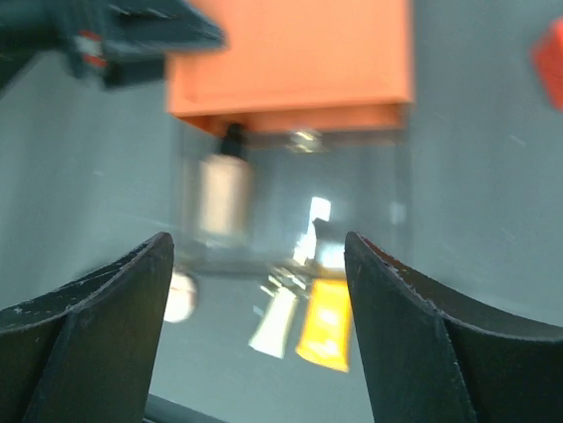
What's the distance between the gripper's fingertips and the orange box at x=313, y=16? Round it. Answer: 0.18 meters
